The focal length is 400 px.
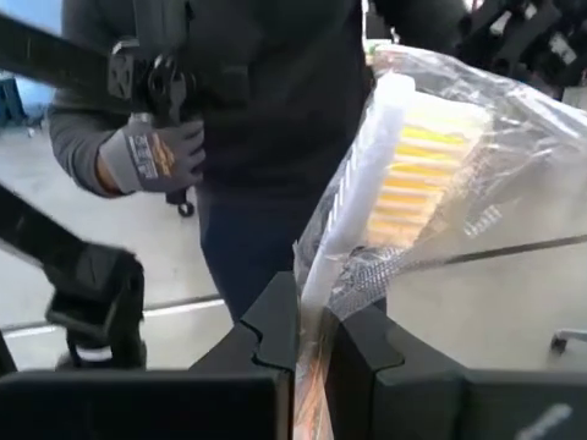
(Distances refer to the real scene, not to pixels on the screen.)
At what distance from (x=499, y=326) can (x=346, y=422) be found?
6.680 ft

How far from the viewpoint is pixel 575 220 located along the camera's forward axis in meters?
2.750

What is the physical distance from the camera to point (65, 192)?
321.2 centimetres

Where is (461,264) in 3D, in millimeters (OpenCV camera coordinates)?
(939, 250, 2293)

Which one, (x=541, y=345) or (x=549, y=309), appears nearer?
(x=541, y=345)

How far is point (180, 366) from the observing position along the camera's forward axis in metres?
1.597

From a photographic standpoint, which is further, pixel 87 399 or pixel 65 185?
pixel 65 185

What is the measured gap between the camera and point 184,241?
2.494m

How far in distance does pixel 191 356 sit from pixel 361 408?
1728 mm

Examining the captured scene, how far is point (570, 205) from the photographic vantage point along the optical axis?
2947mm

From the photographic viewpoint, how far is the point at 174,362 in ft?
5.305

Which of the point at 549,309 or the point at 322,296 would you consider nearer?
the point at 322,296

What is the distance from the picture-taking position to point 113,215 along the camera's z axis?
281.8cm

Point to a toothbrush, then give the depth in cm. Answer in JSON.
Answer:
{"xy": [402, 159], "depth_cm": 8.0}

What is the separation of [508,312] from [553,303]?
249mm

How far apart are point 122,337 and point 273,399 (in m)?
0.435

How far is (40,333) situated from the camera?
182.8 cm

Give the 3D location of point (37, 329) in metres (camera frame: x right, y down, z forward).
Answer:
(-1.254, 0.535, 1.854)
